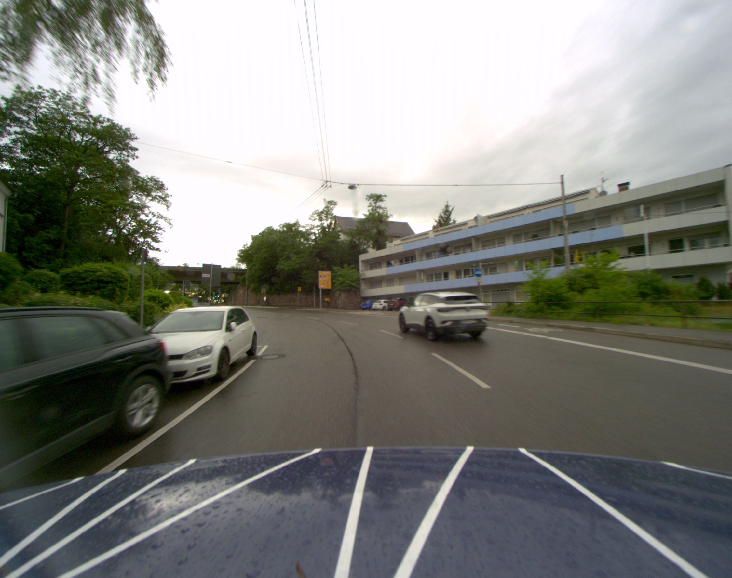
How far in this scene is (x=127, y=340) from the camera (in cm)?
369

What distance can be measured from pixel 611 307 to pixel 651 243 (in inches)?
726

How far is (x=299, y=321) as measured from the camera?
2028cm

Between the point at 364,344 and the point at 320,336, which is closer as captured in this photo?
the point at 364,344

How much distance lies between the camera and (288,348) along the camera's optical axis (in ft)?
33.2

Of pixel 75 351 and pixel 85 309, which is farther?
pixel 85 309

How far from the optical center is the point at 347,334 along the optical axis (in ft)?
42.8

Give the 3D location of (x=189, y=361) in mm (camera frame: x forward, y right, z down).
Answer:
(5269, -3126, 1297)

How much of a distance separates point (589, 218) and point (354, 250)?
3120cm

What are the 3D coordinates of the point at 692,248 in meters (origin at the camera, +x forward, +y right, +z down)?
(24.87, 27.79, -3.44)

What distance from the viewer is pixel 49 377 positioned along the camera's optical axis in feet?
8.64

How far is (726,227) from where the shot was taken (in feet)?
67.3

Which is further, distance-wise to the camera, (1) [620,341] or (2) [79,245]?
(2) [79,245]

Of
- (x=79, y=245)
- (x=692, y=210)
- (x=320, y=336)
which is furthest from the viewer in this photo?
(x=79, y=245)

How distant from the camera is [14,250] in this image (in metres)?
23.3

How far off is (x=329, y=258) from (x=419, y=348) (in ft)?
123

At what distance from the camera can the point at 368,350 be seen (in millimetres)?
9206

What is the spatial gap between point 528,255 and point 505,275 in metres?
3.02

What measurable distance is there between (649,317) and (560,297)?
13.9 ft

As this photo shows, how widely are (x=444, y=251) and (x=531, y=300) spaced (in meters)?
26.1

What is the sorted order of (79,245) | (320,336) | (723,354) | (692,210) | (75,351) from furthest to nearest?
(79,245)
(692,210)
(320,336)
(723,354)
(75,351)

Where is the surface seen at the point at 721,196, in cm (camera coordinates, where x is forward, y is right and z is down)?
(2082, 2520, -653)

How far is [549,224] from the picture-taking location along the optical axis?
28645 millimetres
